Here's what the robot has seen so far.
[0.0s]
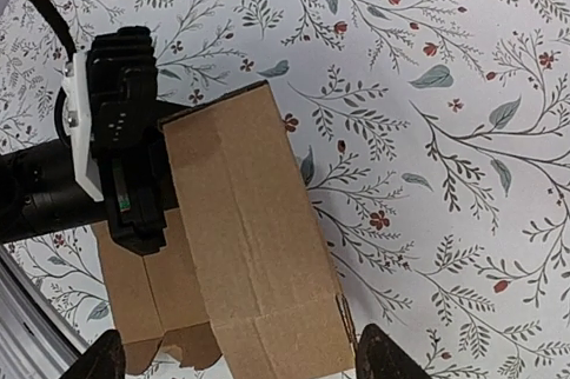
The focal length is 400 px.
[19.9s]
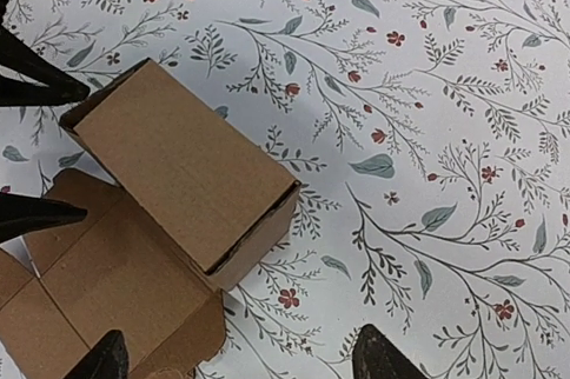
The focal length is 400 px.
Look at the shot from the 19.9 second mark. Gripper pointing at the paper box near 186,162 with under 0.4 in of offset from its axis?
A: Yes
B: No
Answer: B: No
